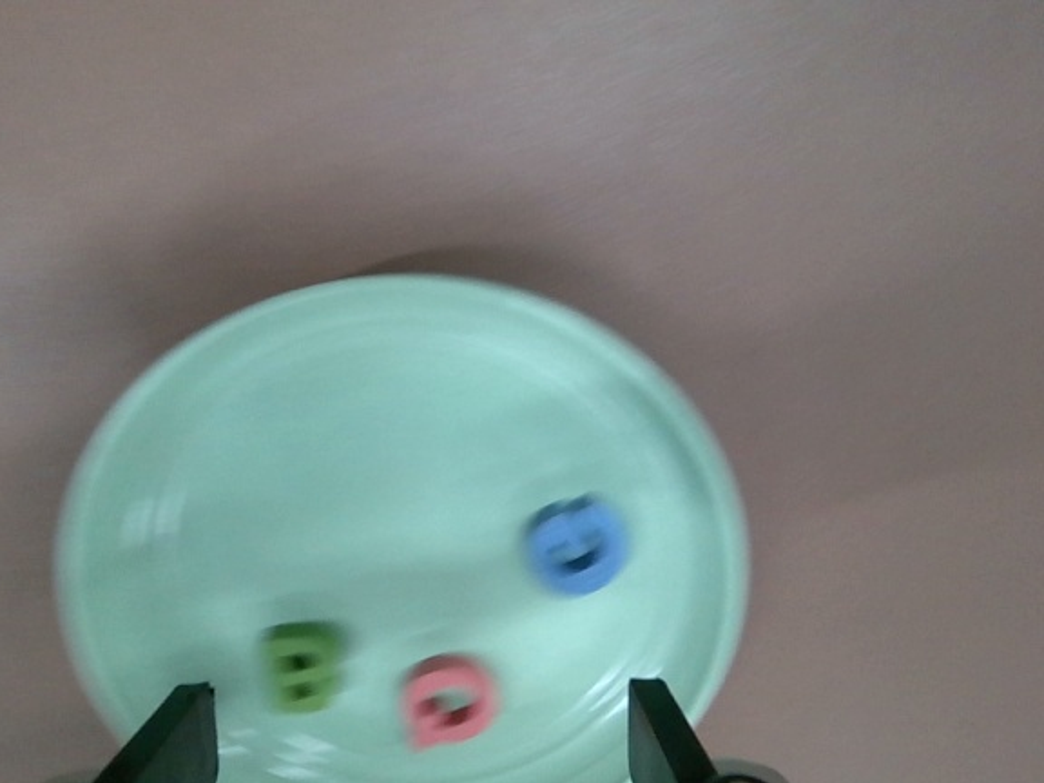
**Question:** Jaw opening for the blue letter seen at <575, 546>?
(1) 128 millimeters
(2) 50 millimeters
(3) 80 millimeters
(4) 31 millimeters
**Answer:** 4

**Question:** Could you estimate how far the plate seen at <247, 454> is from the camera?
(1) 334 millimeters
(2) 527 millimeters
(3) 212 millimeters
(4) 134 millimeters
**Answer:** 3

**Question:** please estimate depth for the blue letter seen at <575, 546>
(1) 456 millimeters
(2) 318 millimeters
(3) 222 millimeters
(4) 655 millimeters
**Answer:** 3

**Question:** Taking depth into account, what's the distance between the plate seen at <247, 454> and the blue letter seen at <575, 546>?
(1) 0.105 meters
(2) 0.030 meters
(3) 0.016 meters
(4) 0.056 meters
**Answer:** 1

